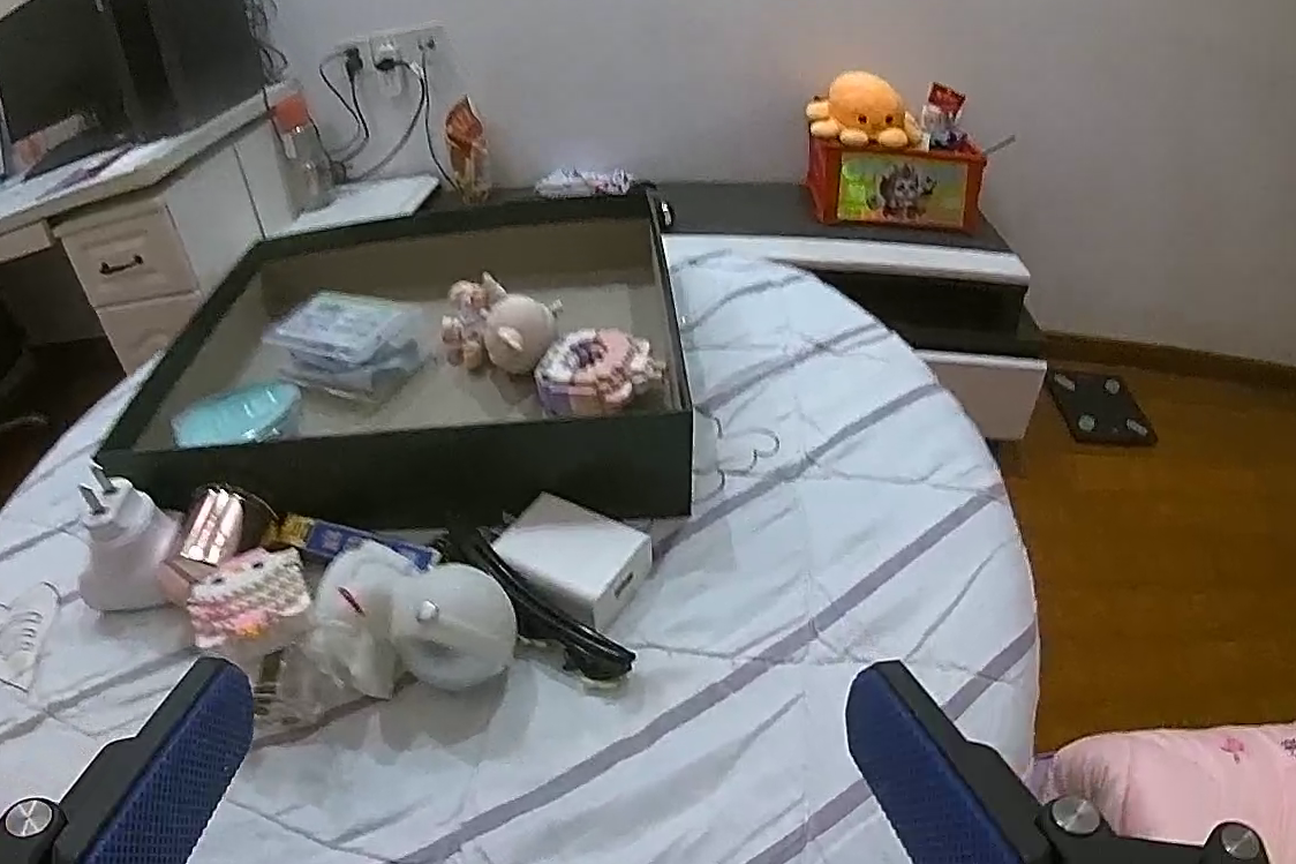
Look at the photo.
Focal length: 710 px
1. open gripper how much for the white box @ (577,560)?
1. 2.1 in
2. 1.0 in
1.
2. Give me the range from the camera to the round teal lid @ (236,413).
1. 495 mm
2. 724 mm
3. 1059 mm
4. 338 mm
4.
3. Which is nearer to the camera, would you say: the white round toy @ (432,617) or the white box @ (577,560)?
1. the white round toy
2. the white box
1.
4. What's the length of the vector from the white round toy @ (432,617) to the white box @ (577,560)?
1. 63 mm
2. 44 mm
1.
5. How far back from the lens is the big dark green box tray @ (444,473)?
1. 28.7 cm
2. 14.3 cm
1.
